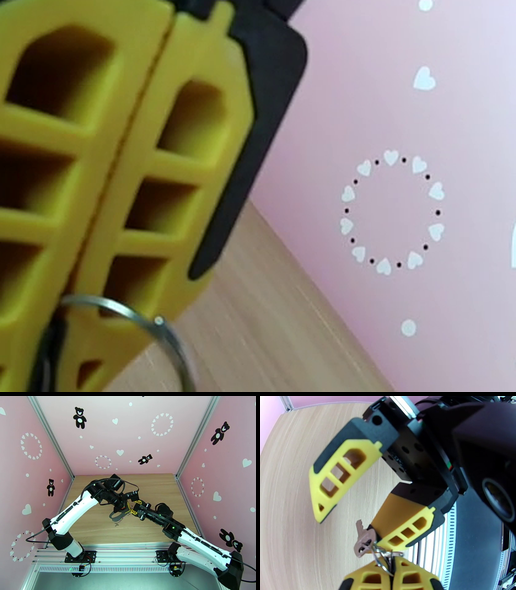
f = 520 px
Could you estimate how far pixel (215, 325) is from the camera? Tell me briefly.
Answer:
From the lens, pixel (215, 325) is about 0.569 m away.
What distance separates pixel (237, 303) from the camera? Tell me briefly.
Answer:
The scene depth at pixel (237, 303) is 0.623 m.
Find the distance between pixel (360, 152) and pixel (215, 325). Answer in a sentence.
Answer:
In the real scene, pixel (360, 152) and pixel (215, 325) are separated by 0.340 m, point to point.
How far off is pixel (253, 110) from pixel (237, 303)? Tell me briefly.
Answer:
The 3D distance between pixel (237, 303) and pixel (253, 110) comes to 0.572 m.
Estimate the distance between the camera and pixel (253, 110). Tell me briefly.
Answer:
Pixel (253, 110) appears at a camera distance of 0.069 m.
